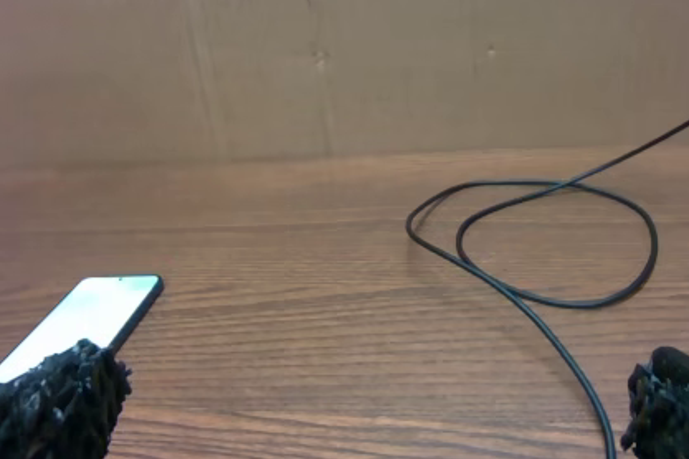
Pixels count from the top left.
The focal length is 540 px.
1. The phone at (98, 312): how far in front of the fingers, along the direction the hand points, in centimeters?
25.4 cm
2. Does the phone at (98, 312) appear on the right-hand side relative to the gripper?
no
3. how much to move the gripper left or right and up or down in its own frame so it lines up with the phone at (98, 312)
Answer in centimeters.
22.1 cm left, 19.3 cm down
